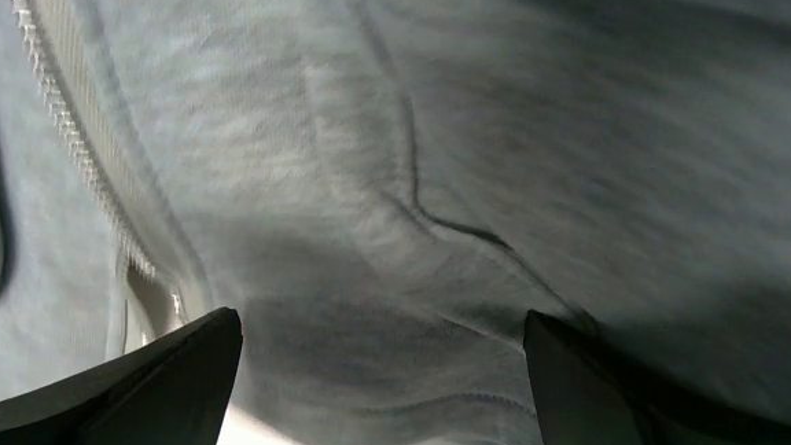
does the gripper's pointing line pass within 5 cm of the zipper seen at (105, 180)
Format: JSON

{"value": false}

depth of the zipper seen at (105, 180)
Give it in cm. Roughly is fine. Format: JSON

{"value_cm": 15}

